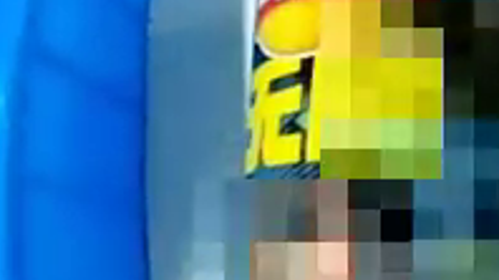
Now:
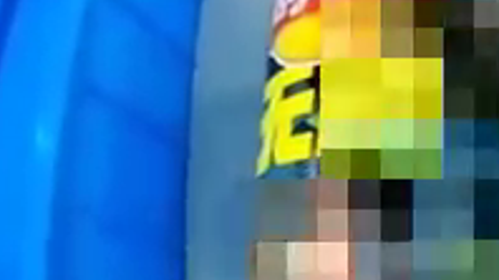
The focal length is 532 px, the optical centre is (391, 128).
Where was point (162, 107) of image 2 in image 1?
[120, 67]
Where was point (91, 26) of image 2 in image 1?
out of view
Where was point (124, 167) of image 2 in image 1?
[84, 132]
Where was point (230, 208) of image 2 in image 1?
[192, 167]
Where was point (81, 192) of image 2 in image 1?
[41, 163]
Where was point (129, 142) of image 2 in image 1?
[88, 106]
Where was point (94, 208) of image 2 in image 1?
[55, 177]
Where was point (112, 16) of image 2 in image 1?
out of view
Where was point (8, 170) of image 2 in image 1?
out of view
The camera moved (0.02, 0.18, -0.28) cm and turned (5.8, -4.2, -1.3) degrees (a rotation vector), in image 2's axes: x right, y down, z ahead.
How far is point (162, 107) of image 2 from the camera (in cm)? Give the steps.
Match in image 1: (120, 67)
Lens distortion: too large to triangulate
Depth by eye ≈ 16.9 cm
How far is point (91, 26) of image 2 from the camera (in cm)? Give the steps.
Match in image 1: out of view, so can't triangulate
Depth by eye ≈ 12.9 cm
